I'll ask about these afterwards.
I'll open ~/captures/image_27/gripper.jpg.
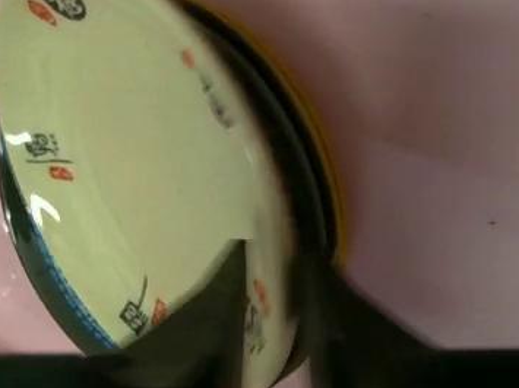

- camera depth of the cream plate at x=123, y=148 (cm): 21.1
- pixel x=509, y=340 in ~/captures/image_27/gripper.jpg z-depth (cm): 17.8
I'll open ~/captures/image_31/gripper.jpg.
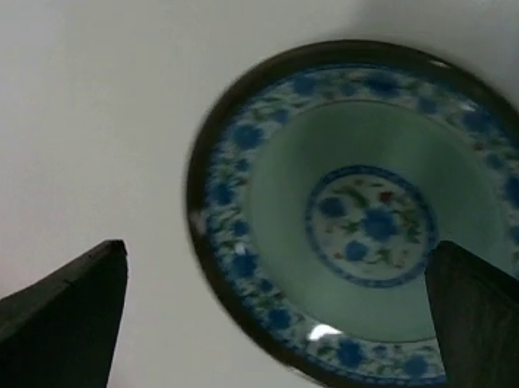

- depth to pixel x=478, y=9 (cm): 18.1
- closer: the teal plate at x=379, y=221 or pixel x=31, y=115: teal plate at x=379, y=221
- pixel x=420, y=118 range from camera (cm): 20.5
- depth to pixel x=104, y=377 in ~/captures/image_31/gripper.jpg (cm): 13.3
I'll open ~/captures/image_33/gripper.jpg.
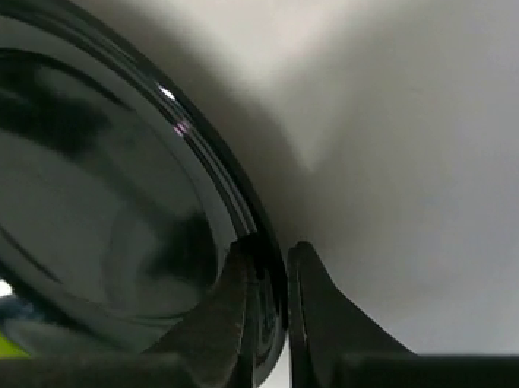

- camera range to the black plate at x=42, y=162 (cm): 16.0
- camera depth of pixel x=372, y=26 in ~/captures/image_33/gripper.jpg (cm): 10.4
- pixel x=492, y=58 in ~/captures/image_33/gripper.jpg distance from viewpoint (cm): 9.9
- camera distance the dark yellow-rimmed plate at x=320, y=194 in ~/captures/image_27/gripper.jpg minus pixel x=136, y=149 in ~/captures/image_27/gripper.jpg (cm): -4.5
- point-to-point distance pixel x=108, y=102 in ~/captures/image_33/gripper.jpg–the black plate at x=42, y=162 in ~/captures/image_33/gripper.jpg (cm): 3.8
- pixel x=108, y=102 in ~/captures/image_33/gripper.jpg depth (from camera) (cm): 13.4
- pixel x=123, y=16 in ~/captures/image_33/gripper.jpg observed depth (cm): 12.5
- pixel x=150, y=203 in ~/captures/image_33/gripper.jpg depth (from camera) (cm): 15.0
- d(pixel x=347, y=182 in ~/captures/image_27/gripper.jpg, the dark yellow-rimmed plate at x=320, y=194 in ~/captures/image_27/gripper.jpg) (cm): 3.3
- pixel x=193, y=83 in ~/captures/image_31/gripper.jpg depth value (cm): 24.2
